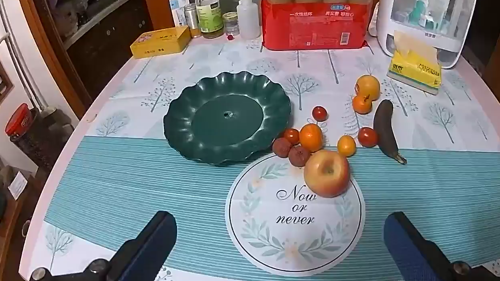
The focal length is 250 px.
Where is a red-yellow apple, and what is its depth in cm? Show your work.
Position in the image: (326, 172)
Edge pixels: (303, 173), (350, 173)
Apparent size = 350 - 303 = 47 px
Actual size ≈ 6.5 cm
Depth = focal length * actual size / apparent size = 250 * 6.5 / 47 = 34.6 cm
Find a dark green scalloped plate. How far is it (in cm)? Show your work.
Position in the image: (228, 117)
Edge pixels: (163, 127), (290, 107)
Apparent size = sqrt((290 - 163)^2 + (127 - 107)^2) = 129 px
Actual size ≈ 24.3 cm
Depth = focal length * actual size / apparent size = 250 * 24.3 / 129 = 47.1 cm
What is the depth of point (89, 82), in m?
1.151
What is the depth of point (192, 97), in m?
0.497
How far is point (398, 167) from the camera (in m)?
0.387
